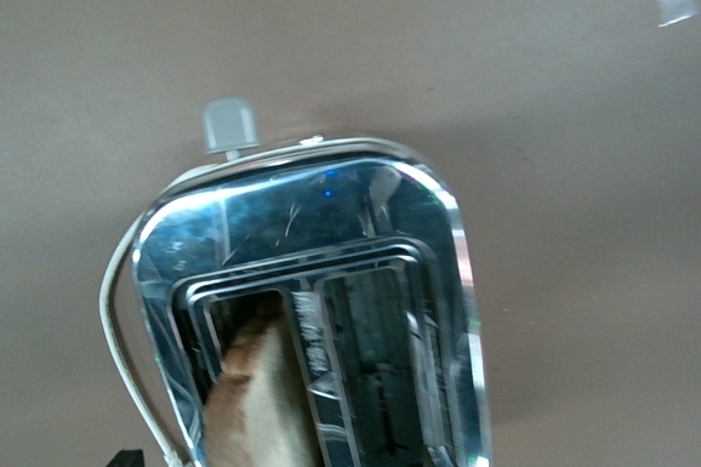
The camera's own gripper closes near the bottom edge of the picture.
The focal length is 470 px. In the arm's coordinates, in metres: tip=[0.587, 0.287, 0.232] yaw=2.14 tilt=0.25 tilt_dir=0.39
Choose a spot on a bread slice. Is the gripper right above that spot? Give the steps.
Bread slice: at (263, 451)
Where the gripper would land: (299, 373)
Error right in the picture ~ -0.015 m
Error up in the picture ~ -0.021 m
Picture right, in the arm's axes = (cos(yaw), sin(yaw)) = (cos(2.14), sin(2.14)) = (-0.539, 0.842)
Picture up, in the arm's axes = (-sin(yaw), cos(yaw)) = (-0.842, -0.539)
Move = error right * picture right + error up * picture up = -0.015 * (-0.539, 0.842) + (-0.021) * (-0.842, -0.539) = (0.026, -0.001) m
Goal = tip + move = (0.587, 0.287) + (0.026, -0.001) = (0.613, 0.286) m
Distance to move = sqrt(0.026**2 + (-0.001)**2) = 0.026 m
Lined up (within 0.02 m)? 0.026 >= 0.02, so no
